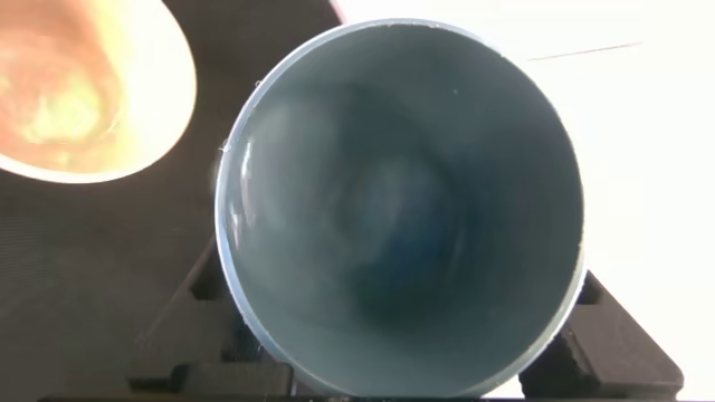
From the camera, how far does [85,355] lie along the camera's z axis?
0.714ft

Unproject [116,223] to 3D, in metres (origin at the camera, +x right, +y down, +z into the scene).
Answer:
(-0.147, 0.012, 0.221)

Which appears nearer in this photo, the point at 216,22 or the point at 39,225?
the point at 39,225

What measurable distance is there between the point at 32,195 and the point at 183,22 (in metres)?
0.137

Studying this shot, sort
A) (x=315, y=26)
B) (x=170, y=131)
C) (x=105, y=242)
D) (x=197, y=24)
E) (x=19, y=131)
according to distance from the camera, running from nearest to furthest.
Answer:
(x=170, y=131) < (x=19, y=131) < (x=105, y=242) < (x=197, y=24) < (x=315, y=26)

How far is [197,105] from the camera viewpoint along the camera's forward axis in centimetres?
24.9

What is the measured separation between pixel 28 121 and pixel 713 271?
0.707m

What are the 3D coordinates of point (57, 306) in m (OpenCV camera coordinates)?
(-0.170, 0.058, 0.205)

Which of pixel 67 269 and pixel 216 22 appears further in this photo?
pixel 216 22

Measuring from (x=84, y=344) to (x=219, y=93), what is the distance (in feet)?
0.600

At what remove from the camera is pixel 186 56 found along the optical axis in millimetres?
147

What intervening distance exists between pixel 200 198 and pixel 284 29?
0.496 ft

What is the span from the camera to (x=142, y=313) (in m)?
0.238

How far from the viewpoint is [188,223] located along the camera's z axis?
0.253 m

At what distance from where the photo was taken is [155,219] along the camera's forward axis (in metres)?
0.237

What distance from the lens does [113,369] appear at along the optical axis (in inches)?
9.03

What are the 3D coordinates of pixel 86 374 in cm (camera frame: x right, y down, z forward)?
(-16.4, 10.4, 21.9)

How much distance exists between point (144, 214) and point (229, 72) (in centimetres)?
11.7

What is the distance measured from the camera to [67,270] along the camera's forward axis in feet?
0.678

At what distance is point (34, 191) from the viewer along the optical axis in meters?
0.192

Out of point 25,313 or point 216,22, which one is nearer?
point 25,313

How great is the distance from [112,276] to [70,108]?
0.332 ft

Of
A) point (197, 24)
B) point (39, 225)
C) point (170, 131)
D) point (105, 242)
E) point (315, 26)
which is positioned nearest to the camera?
point (170, 131)
